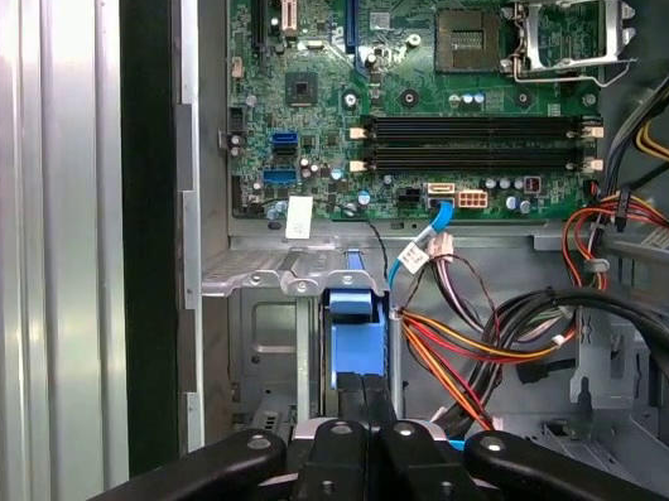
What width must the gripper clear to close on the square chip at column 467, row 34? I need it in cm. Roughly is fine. approximately 4 cm
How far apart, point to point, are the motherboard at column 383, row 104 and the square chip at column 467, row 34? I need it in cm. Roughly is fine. approximately 7 cm
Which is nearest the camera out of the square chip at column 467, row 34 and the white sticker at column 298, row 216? the white sticker
